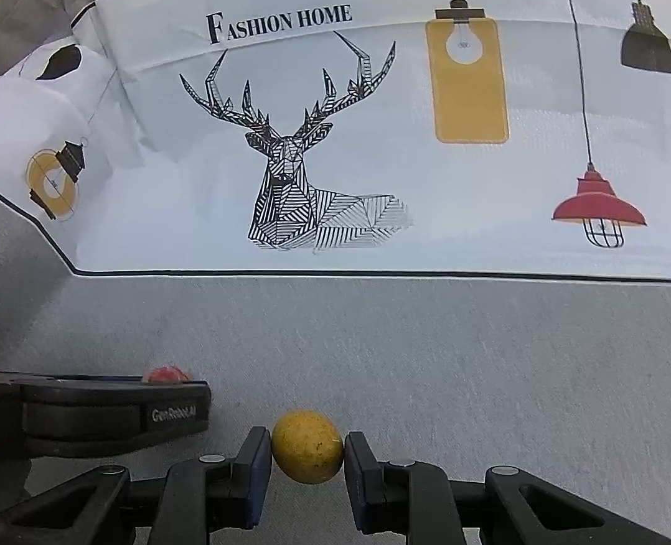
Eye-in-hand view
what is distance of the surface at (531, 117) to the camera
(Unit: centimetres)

The surface at (531, 117) sits about 34.1 centimeters away.

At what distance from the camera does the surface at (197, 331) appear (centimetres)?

Maybe 29.8 centimeters.

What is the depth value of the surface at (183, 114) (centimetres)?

Approximately 40.9 centimeters.

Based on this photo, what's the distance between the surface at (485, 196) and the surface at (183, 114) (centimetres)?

27.9 centimeters

